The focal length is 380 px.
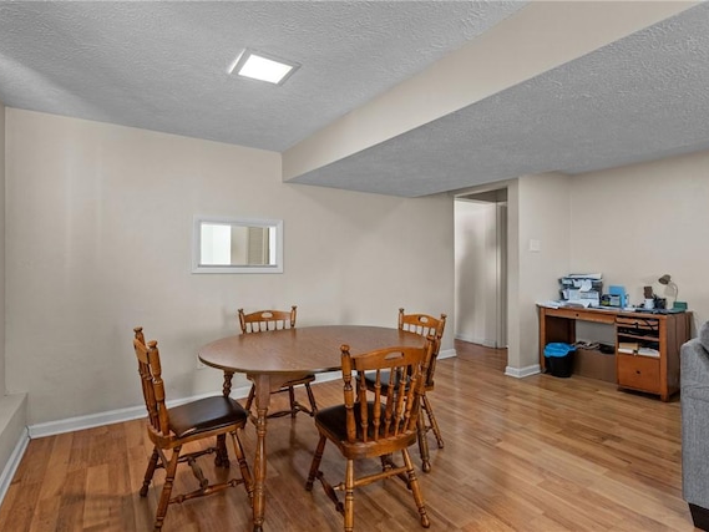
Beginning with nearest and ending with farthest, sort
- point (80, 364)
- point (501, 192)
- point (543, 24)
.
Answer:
point (543, 24), point (80, 364), point (501, 192)

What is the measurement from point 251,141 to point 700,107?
9.87 feet

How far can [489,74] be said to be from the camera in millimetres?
1820

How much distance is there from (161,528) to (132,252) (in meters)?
2.02

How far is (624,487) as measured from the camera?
208 cm

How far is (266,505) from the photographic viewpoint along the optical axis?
1915 millimetres

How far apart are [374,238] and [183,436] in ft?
9.98

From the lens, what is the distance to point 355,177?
354cm

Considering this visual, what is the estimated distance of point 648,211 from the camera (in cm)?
398

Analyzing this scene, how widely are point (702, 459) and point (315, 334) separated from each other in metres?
2.09

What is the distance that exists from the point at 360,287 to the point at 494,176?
5.74ft

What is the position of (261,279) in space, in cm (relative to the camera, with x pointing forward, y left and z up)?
(357, 88, -13)

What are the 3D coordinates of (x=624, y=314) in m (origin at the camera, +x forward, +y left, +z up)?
(3.62, -2.49, -0.45)

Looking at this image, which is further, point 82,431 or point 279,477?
point 82,431

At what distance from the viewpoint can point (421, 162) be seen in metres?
3.03

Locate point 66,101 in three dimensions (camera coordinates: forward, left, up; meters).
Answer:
(2.47, 1.90, 1.09)

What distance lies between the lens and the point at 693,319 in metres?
3.66

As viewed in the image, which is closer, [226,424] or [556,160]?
[226,424]

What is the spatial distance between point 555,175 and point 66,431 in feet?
17.0

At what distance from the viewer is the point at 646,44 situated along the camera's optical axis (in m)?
1.44

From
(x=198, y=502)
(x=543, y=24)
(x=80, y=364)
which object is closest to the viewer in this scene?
(x=543, y=24)

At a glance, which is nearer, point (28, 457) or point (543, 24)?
point (543, 24)

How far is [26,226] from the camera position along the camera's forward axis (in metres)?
2.60
